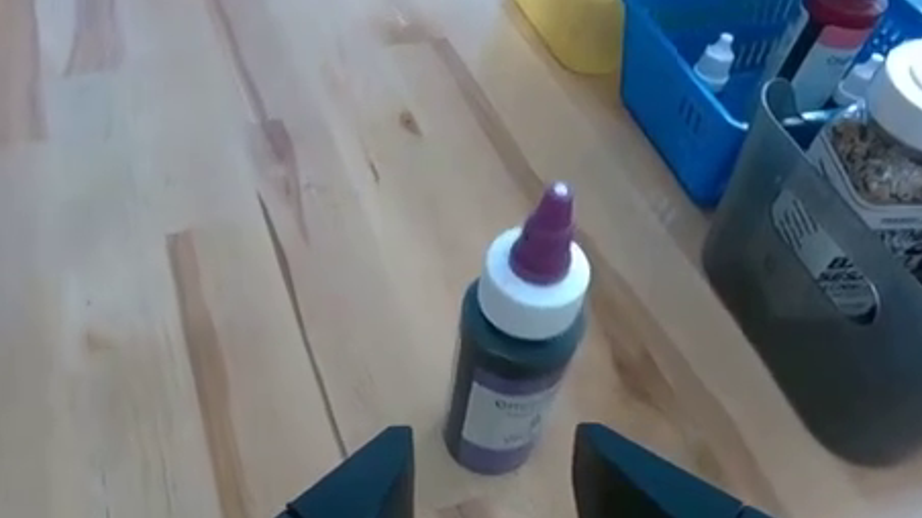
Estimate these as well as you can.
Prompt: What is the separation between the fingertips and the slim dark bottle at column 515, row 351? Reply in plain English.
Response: Around 7.0 cm, I'd say.

